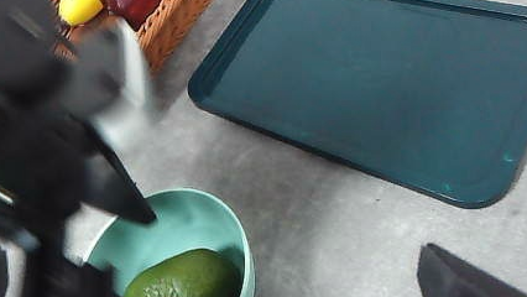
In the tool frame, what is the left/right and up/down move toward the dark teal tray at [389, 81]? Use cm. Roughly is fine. right by 13; down by 5
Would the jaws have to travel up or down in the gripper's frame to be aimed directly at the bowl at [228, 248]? down
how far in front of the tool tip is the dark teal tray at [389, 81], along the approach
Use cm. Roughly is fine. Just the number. 30
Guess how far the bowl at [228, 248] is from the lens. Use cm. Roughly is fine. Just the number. 38
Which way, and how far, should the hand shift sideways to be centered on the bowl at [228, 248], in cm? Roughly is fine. right by 1
